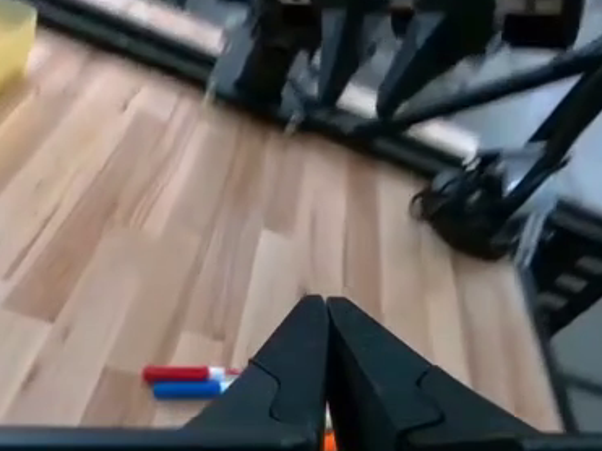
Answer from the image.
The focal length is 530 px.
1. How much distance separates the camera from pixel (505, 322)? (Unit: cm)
Approximately 58.3 cm.
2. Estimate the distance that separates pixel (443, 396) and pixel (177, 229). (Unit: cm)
Approximately 44.7 cm.
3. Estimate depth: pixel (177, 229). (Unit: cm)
Approximately 49.2 cm.
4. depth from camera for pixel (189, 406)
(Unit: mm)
Approximately 374 mm.
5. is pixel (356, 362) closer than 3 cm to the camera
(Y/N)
N.
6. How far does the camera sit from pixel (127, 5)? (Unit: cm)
Approximately 75.6 cm.
